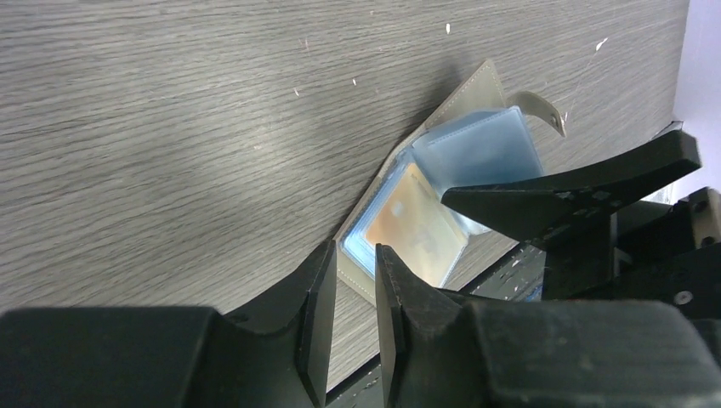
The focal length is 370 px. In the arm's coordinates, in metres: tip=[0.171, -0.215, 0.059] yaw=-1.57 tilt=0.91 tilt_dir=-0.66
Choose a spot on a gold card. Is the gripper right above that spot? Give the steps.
Gold card: pixel (414, 225)
Where the gripper would land: (294, 226)
Offset right in the image ~ 0.078 m
Offset up in the image ~ -0.010 m
Image right, in the arm's axes = (cos(yaw), sin(yaw)) = (cos(-1.57), sin(-1.57)) = (0.001, -1.000)
Image up, in the arm's axes = (-sin(yaw), cos(yaw)) = (1.000, 0.001)
Move = offset right * image right + offset up * image up = 0.078 * (0.001, -1.000) + (-0.010) * (1.000, 0.001) = (-0.010, -0.078) m
New position = tip + move = (0.171, -0.215) + (-0.010, -0.078) = (0.161, -0.293) m
Distance to move = sqrt((-0.010)**2 + (-0.078)**2) = 0.079 m
Lined up (within 0.02 m)? 0.079 >= 0.02, so no
